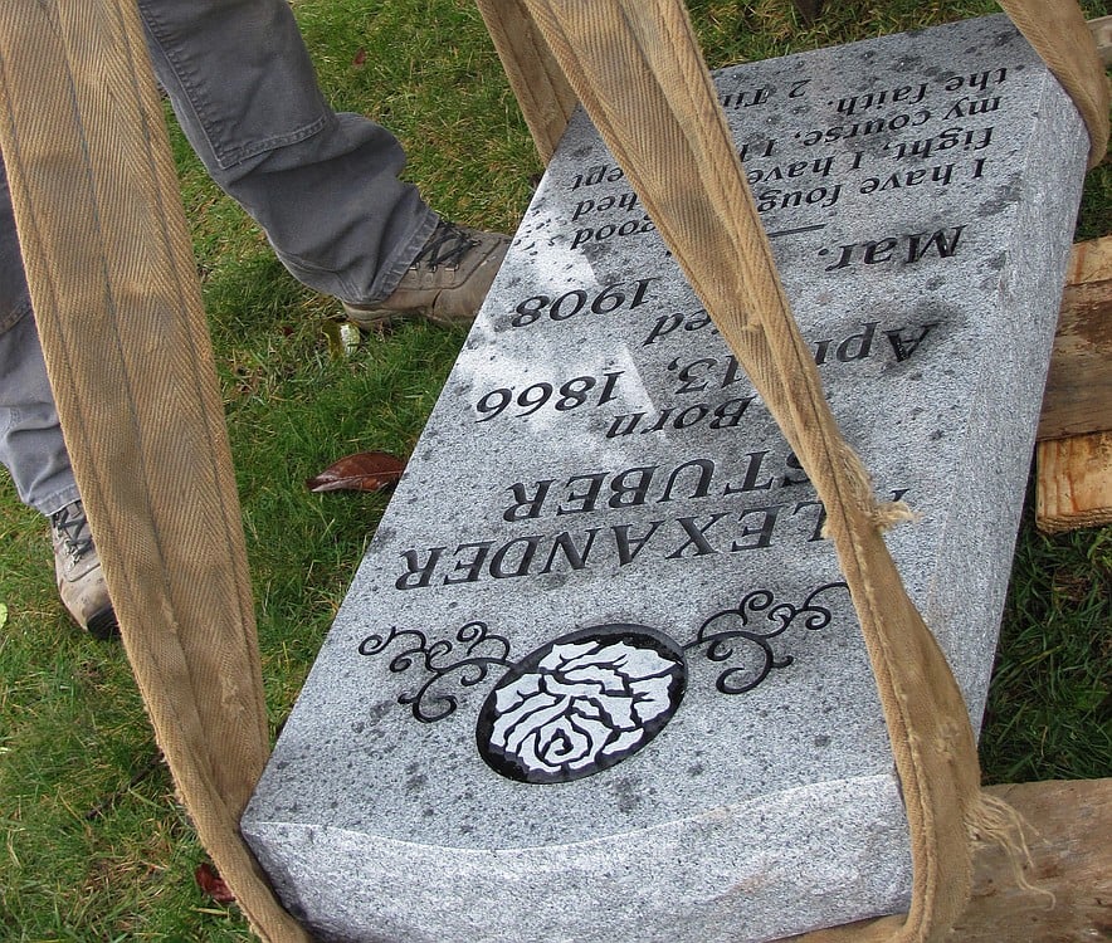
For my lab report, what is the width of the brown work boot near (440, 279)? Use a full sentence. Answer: Edge to edge, the brown work boot near (440, 279) spans 0.13 m.
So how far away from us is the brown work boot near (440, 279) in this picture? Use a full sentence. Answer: The brown work boot near (440, 279) sits 2.84 m from the camera.
